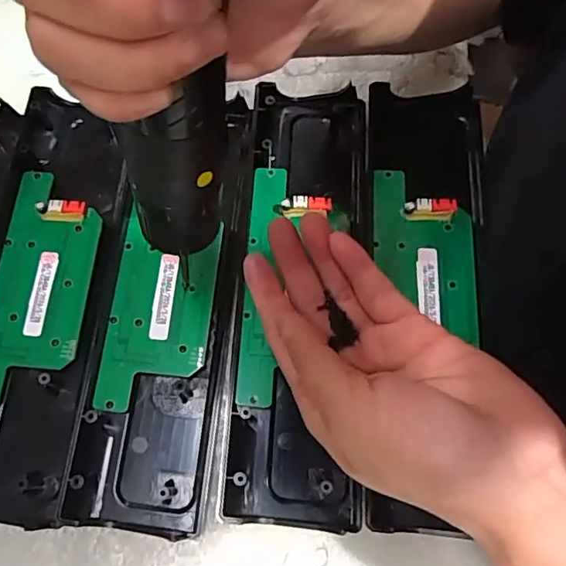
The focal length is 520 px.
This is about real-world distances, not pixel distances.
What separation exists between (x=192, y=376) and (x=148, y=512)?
0.07 m

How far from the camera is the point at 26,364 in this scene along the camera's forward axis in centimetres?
26.3

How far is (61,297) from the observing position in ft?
0.91

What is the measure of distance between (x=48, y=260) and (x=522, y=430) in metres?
0.24

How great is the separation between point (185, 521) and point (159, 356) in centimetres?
8.3

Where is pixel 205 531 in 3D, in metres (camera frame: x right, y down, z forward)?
(-0.039, 0.122, 0.245)

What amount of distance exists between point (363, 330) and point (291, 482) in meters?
0.09

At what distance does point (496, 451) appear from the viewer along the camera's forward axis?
0.579 ft

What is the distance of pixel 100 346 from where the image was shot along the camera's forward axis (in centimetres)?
26.8

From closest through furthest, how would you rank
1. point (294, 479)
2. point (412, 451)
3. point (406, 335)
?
1. point (412, 451)
2. point (406, 335)
3. point (294, 479)

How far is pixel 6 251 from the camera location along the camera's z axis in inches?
11.15

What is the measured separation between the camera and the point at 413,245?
29.6 cm

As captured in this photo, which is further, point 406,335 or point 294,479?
point 294,479

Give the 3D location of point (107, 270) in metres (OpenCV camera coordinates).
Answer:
(-0.100, -0.007, 0.284)

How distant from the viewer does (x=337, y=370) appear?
0.648ft

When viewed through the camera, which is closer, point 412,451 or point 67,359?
point 412,451

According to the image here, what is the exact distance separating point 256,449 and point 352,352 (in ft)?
0.25

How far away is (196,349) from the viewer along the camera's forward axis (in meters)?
0.27

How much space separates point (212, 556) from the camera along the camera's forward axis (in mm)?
242

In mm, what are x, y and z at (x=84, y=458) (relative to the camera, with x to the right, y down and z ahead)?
(-101, 90, 250)

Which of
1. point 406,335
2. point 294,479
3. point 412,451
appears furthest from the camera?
point 294,479

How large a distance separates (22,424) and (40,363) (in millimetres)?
33

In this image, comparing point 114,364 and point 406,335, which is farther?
point 114,364
